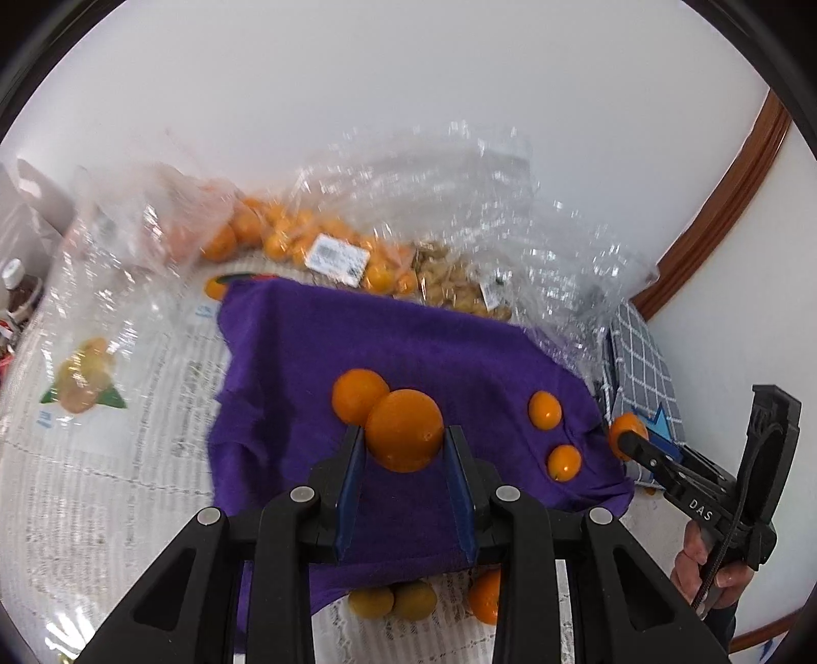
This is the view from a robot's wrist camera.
In a top-to-bottom list of what's in the photo, would the yellow-green round fruit at x=367, y=602 be placed after the orange at x=404, y=425?
Answer:
yes
Sorting by position in the frame with the highest in the image listed first, which of the yellow-green round fruit at x=367, y=602 or the orange at x=404, y=425 comes first?
Answer:
the orange
